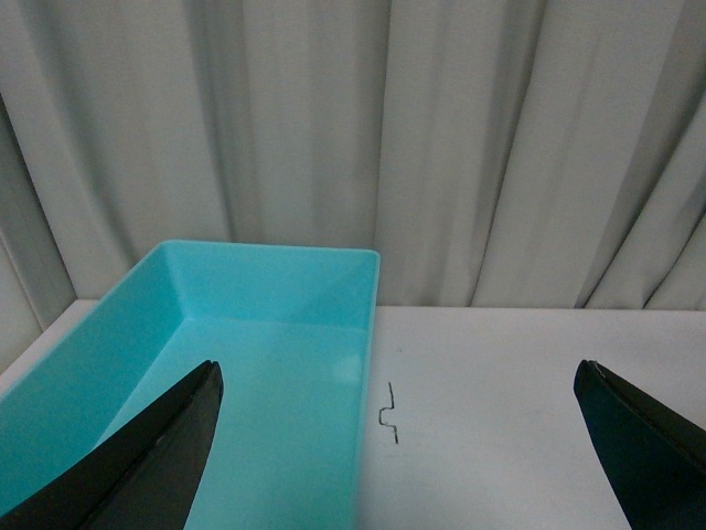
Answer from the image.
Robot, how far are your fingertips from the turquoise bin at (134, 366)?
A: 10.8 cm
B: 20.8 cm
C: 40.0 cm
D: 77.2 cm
C: 40.0 cm
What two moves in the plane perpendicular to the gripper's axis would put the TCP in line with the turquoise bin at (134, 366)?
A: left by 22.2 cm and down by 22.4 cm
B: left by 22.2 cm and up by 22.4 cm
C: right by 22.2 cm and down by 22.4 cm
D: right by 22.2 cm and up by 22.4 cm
A: left by 22.2 cm and down by 22.4 cm
